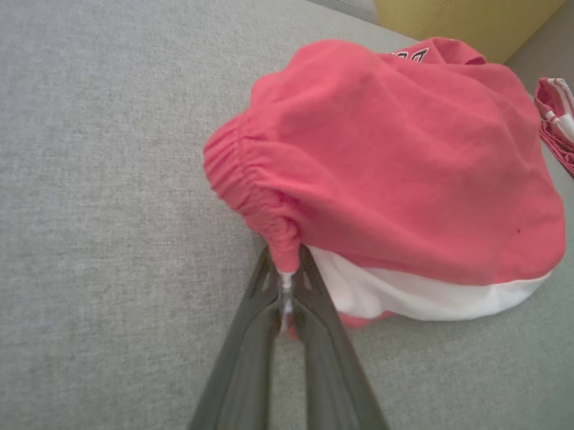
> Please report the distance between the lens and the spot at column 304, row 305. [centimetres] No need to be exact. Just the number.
8
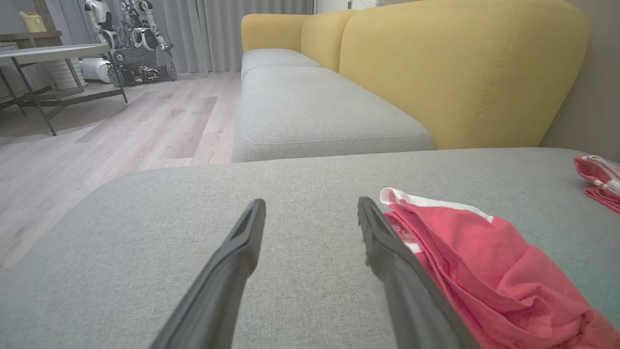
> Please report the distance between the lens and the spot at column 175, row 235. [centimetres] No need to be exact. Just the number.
27
